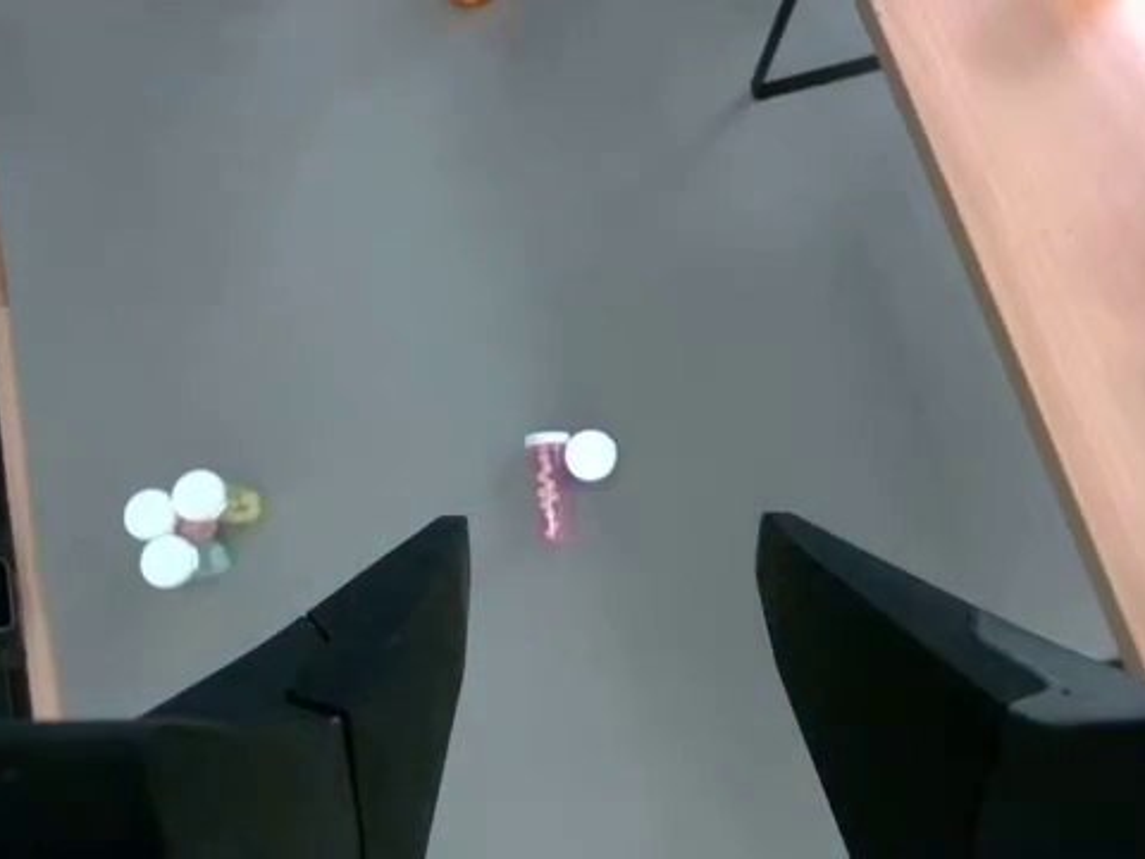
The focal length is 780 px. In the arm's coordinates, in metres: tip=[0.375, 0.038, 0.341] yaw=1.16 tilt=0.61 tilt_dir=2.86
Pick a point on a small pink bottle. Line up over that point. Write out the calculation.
Small pink bottle: pixel (545, 442)
Spot straight below the gripper: (630, 606)
Offset right in the picture ≈ -0.047 m
Offset up in the picture ≈ 0.092 m
Picture right, in the arm's axes = (cos(yaw), sin(yaw)) = (cos(1.16), sin(1.16)) = (0.399, 0.917)
Picture up, in the arm's axes = (-sin(yaw), cos(yaw)) = (-0.917, 0.399)
Move = offset right * picture right + offset up * picture up = -0.047 * (0.399, 0.917) + 0.092 * (-0.917, 0.399) = (-0.103, -0.006) m
Target = tip + move = (0.375, 0.038) + (-0.103, -0.006) = (0.272, 0.032) m
Length of the move = sqrt((-0.103)^2 + (-0.006)^2) = 0.103 m
Lined up before the move (within 0.02 m)? 0.103 >= 0.02, so no
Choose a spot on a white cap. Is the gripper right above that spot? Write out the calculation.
White cap: pixel (592, 445)
Spot straight below the gripper: (630, 606)
Offset right in the picture ≈ -0.017 m
Offset up in the picture ≈ 0.080 m
Picture right, in the arm's axes = (cos(yaw), sin(yaw)) = (cos(1.16), sin(1.16)) = (0.399, 0.917)
Picture up, in the arm's axes = (-sin(yaw), cos(yaw)) = (-0.917, 0.399)
Move = offset right * picture right + offset up * picture up = -0.017 * (0.399, 0.917) + 0.080 * (-0.917, 0.399) = (-0.080, 0.016) m
Target = tip + move = (0.375, 0.038) + (-0.080, 0.016) = (0.295, 0.054) m
Length of the move = sqrt((-0.080)^2 + 0.016^2) = 0.082 m
Lined up (within 0.02 m)? 0.082 >= 0.02, so no
